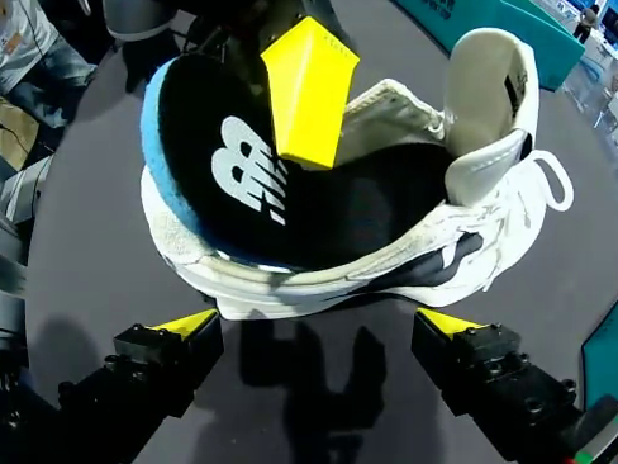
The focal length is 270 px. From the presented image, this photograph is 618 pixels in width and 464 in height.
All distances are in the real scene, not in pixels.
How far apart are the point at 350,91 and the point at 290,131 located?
9.72 inches

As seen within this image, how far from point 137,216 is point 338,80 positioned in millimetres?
217

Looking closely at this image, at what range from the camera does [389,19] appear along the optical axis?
0.358 m

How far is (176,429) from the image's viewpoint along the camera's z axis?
146 mm

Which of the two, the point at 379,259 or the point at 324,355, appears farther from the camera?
the point at 324,355

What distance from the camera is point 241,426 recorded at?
0.152 m

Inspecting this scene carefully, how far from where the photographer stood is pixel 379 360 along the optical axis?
0.172m

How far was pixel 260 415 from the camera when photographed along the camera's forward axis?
0.156 metres

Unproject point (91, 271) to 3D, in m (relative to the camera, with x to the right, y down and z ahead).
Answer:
(-0.201, 0.040, 0.187)

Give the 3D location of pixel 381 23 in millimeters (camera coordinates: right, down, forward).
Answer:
(123, -357, 347)

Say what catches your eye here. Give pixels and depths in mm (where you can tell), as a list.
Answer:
- blue underside [152, 140]: 48 mm
- shoe [414, 257]

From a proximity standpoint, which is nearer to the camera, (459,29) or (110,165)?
(110,165)

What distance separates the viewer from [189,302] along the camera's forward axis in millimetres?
184

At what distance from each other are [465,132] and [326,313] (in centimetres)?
14.5

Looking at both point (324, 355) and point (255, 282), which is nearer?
point (255, 282)

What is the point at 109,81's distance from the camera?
29.1 cm

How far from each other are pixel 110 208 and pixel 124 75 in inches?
10.00

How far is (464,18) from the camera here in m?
0.250
